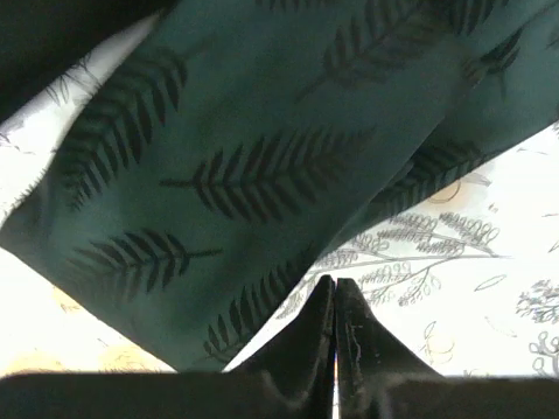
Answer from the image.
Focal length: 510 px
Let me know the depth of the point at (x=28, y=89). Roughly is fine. about 12 centimetres
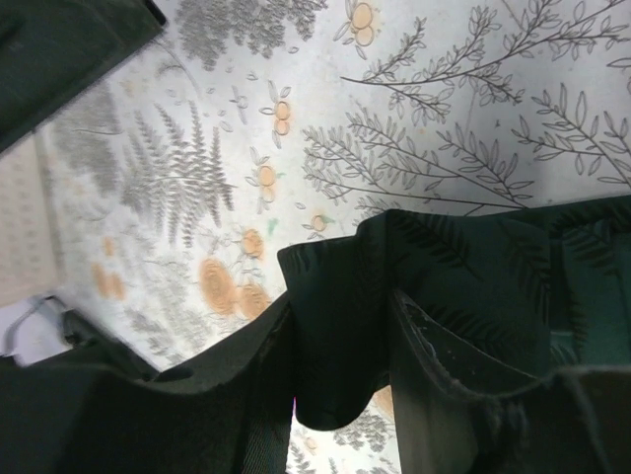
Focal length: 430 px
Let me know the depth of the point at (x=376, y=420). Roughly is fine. about 22 centimetres
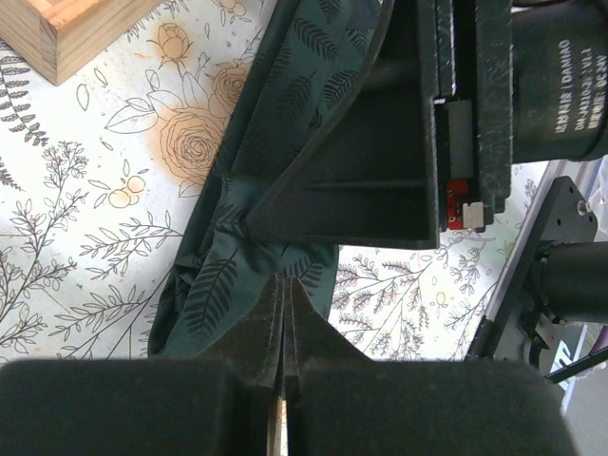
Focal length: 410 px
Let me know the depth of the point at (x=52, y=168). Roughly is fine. about 18 centimetres
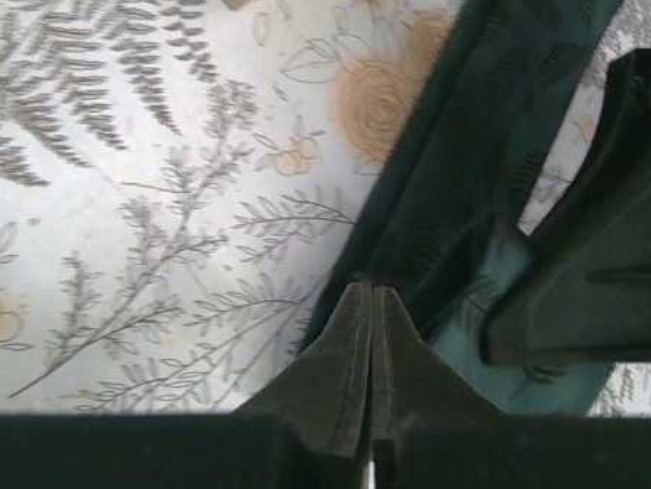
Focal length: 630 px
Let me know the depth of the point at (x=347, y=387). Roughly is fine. about 9 centimetres
